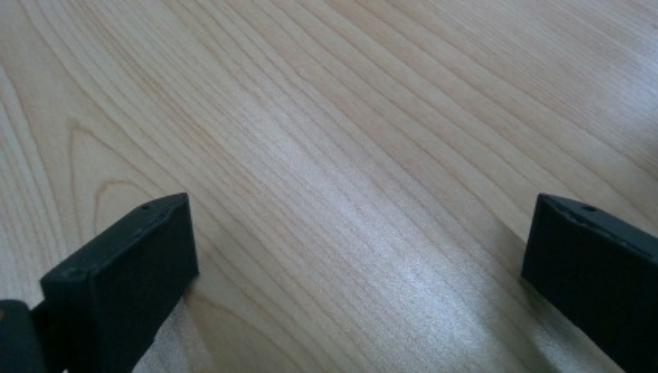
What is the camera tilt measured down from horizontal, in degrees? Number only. 64
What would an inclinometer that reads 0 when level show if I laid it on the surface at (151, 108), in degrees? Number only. 0
